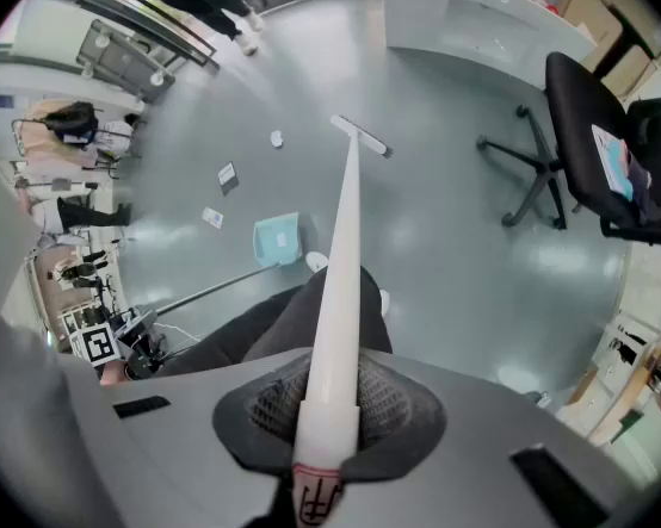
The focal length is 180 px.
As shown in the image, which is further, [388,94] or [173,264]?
[173,264]

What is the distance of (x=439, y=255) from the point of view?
79.0 cm

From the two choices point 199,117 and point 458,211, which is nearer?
point 458,211

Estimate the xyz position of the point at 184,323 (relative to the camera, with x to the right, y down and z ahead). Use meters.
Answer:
(-1.466, 0.614, 1.492)

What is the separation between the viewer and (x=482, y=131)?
0.596 m

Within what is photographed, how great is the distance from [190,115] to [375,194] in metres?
1.684

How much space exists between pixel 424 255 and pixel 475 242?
0.269 meters

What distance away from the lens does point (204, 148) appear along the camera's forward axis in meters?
1.023

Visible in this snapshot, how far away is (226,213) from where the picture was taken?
1.068 metres

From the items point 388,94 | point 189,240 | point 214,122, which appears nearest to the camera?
point 388,94

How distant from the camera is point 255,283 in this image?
3.644ft

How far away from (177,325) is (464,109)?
9.503 ft

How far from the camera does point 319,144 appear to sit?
2.722ft

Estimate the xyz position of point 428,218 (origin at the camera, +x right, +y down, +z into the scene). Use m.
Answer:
(0.464, -0.211, 0.771)

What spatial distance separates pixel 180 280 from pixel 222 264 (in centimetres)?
64.7

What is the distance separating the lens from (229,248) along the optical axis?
1113mm

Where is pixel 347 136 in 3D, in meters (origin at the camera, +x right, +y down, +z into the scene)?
(0.086, -0.641, 0.785)

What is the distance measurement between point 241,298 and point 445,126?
157.4cm

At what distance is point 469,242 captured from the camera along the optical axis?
73.7 centimetres

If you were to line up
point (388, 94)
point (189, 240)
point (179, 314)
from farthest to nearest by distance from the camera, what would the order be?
1. point (179, 314)
2. point (189, 240)
3. point (388, 94)

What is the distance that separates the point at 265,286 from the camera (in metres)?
1.096

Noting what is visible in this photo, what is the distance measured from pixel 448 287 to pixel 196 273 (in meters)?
1.735

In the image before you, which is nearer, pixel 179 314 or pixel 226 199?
pixel 226 199
